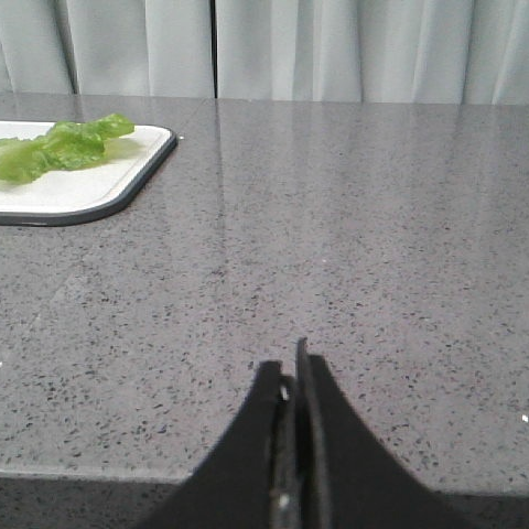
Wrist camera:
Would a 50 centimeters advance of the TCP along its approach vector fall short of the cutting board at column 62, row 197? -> no
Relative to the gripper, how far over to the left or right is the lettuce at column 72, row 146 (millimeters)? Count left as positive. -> 184
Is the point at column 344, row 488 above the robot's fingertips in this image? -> no
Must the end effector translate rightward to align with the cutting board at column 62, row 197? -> no
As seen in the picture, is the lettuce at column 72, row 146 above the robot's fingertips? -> yes
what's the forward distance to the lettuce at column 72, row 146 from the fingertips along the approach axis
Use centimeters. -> 36.3
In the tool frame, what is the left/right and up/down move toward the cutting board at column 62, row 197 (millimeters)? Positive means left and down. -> [166, 32]
